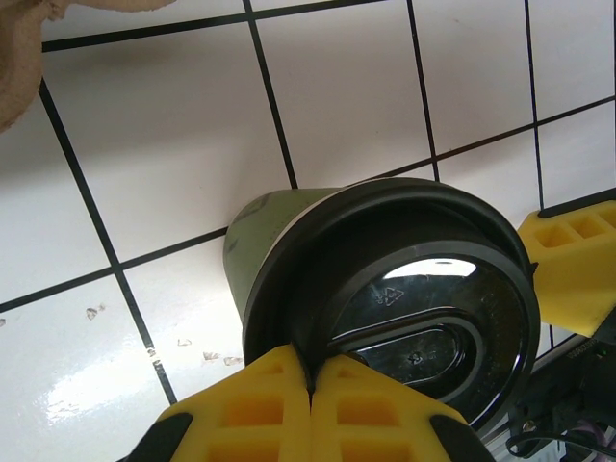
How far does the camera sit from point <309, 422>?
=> 2.5 in
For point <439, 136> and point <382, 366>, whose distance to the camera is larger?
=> point <439, 136>
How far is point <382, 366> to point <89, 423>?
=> 6.6 in
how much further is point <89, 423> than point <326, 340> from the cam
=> 4.1 in
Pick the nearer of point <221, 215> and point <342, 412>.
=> point <342, 412>
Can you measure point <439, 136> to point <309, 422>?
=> 8.9 in
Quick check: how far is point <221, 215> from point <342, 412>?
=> 5.8 in
